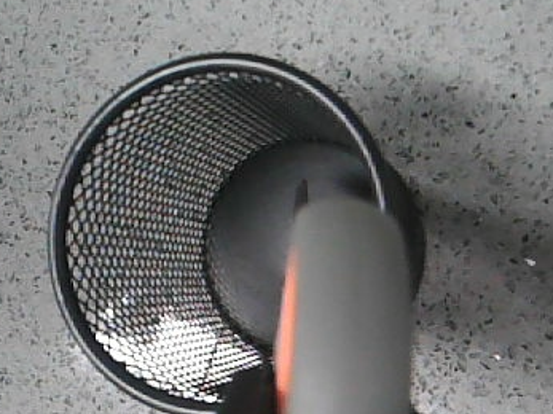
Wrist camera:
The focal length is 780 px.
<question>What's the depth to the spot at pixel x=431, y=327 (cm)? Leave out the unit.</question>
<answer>26.5</answer>
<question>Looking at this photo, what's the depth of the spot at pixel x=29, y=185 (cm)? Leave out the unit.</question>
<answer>31.7</answer>
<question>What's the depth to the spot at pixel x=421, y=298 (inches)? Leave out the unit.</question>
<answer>10.5</answer>
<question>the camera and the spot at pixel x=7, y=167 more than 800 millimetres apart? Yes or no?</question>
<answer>No</answer>
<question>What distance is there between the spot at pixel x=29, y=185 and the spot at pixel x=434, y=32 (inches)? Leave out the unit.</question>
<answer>6.6</answer>
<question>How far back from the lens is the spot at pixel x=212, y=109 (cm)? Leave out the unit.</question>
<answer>22.8</answer>
